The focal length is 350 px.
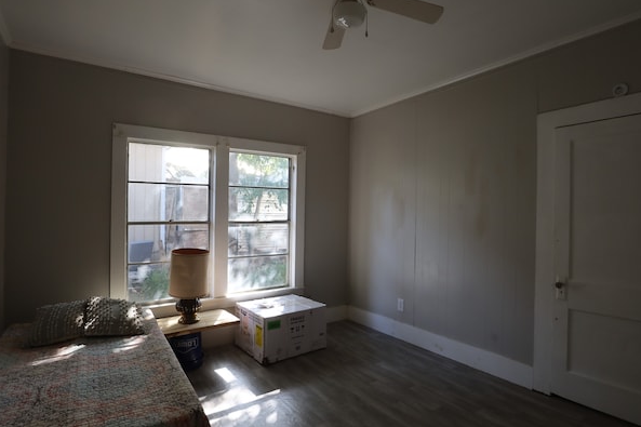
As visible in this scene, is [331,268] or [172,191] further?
[331,268]

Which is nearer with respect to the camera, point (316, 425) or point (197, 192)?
point (316, 425)

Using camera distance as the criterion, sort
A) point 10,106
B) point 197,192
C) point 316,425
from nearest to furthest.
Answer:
point 316,425, point 10,106, point 197,192

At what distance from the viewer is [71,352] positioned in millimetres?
2144

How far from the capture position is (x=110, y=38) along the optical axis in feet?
8.43

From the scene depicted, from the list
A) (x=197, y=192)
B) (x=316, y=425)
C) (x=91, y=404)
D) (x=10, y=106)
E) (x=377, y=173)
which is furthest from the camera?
(x=377, y=173)

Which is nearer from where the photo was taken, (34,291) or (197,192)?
(34,291)

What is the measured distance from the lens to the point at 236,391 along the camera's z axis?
2.64 m

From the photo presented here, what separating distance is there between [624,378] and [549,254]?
2.96 ft

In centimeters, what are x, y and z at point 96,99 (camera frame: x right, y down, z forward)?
(-190, -96, 294)

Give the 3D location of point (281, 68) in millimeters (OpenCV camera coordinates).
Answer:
(-345, -1278, 3076)

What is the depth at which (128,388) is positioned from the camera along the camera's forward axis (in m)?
1.73

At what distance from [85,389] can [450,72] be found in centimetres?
350

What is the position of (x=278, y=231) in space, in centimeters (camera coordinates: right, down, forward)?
(-50, 22, 406)

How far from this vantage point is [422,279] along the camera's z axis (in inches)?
141

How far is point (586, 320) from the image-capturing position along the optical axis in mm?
2484

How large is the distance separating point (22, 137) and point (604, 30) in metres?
4.31

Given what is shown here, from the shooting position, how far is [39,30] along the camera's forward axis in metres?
2.47

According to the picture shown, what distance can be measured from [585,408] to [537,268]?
1.00m

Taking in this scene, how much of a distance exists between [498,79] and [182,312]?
3414mm

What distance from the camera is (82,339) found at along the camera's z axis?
234 centimetres

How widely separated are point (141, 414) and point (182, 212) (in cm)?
215

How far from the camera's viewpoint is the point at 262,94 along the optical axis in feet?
12.3
